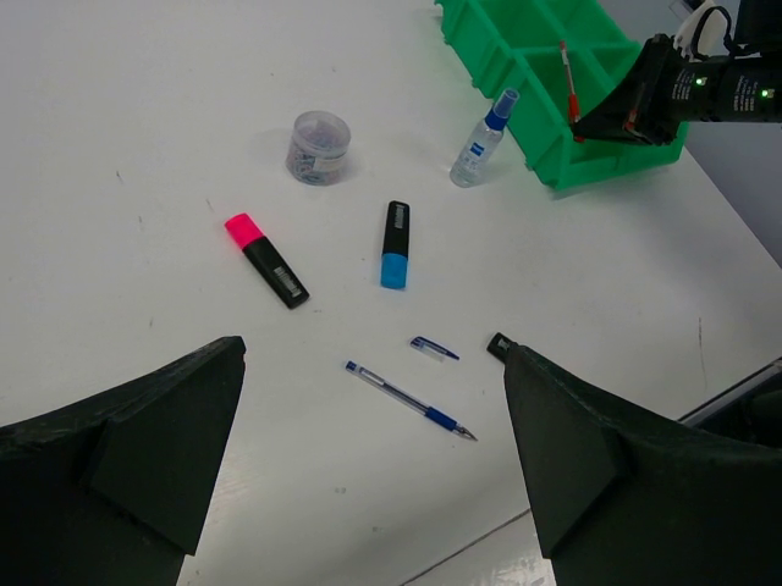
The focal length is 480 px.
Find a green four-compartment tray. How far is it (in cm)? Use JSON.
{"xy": [484, 39], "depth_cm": 63.4}
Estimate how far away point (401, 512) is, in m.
0.39
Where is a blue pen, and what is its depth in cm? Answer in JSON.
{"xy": [351, 366], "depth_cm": 43.4}
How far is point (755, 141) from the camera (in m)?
0.71
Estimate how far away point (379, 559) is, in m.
0.37
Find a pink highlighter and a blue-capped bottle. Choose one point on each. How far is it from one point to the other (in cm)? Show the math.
Pink highlighter: at (257, 247), depth ~ 44.6 cm
Blue-capped bottle: at (484, 139), depth ~ 51.4 cm
Offset in the image plane ~ 25.6 cm
Depth offset = 51.4 - 44.6 = 6.8 cm
Distance = sqrt(offset in the image plane**2 + depth offset**2) = sqrt(25.6**2 + 6.8**2) = 26.5 cm
